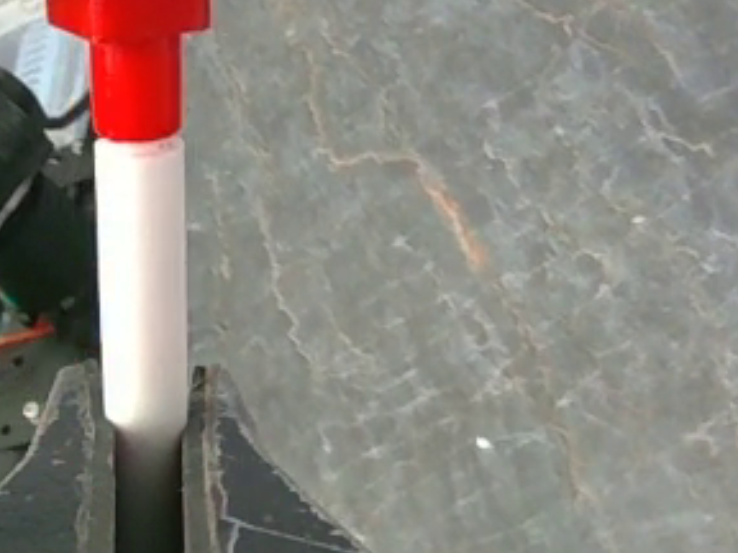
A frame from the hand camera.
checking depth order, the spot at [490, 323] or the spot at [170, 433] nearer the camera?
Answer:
the spot at [170, 433]
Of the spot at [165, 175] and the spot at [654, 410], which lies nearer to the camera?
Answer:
the spot at [165, 175]
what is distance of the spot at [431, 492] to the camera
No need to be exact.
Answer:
~42 centimeters
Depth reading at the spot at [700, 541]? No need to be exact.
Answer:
~38 centimeters
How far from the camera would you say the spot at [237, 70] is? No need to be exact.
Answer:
~62 centimeters
